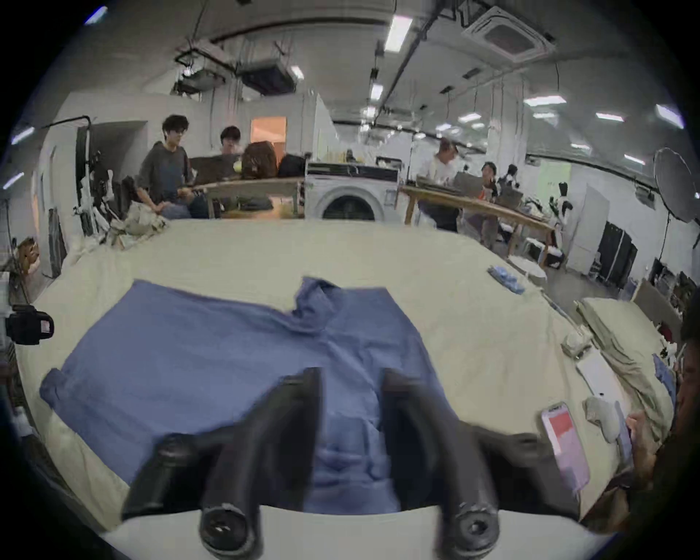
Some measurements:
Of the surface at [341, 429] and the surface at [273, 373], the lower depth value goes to the surface at [341, 429].
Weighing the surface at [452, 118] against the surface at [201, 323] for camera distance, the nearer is the surface at [201, 323].
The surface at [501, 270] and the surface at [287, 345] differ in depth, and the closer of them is the surface at [287, 345].
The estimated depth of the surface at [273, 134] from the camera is 4.752 metres.
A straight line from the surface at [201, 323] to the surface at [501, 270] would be 0.796 metres long.
